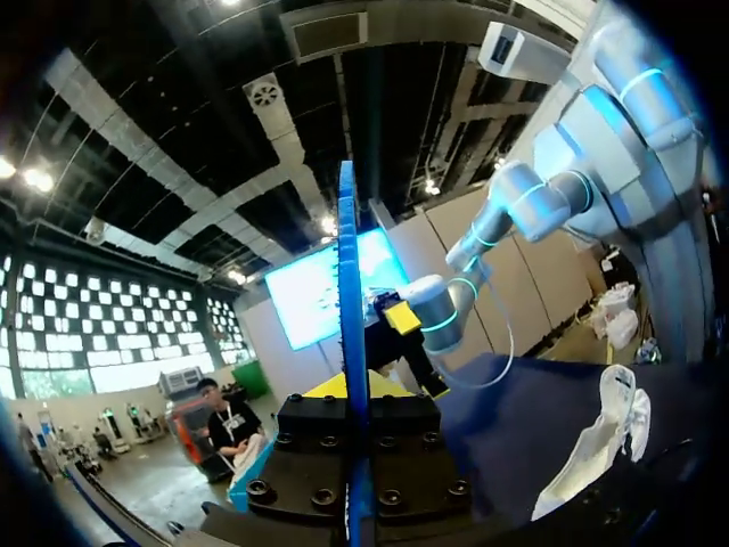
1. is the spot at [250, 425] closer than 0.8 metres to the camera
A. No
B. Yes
A
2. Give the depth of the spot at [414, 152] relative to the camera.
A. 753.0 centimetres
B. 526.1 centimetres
B
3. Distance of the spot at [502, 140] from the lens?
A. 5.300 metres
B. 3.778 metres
A
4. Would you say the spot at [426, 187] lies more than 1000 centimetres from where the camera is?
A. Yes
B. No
B
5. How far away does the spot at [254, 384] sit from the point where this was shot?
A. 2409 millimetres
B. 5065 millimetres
B
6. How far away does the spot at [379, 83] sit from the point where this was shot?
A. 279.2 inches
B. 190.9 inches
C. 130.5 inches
C
